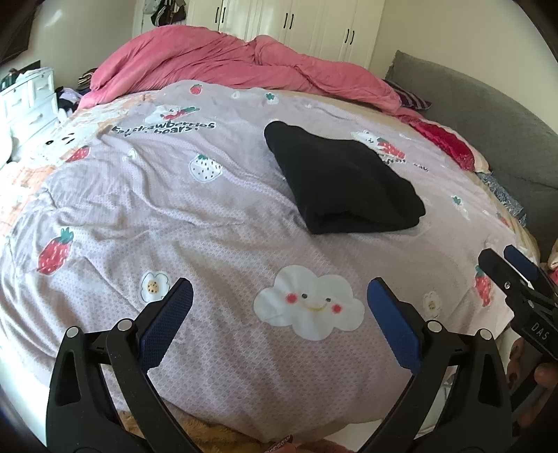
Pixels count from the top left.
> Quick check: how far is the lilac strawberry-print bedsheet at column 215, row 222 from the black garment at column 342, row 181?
approximately 15.6 cm
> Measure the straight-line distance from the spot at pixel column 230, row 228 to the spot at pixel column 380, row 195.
approximately 19.1 cm
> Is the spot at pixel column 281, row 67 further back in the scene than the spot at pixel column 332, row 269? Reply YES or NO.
YES
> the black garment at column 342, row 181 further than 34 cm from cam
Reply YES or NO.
NO
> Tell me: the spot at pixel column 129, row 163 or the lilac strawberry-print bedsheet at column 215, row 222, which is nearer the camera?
the lilac strawberry-print bedsheet at column 215, row 222
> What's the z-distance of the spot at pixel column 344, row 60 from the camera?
approximately 212.0 cm
